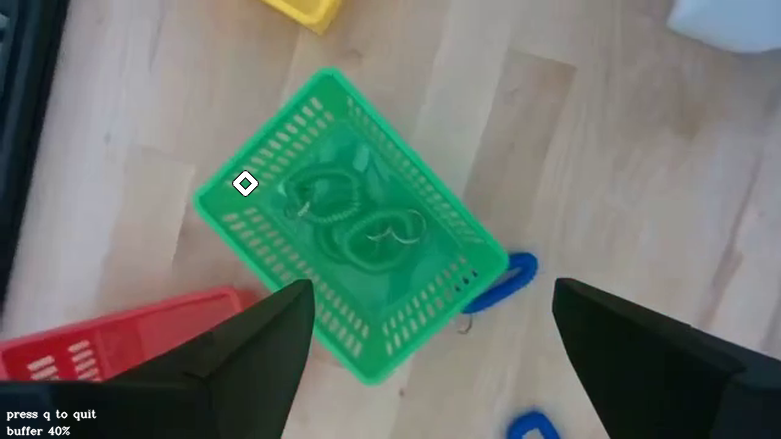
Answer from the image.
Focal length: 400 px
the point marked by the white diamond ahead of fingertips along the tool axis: 14.5 cm
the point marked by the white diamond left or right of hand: left
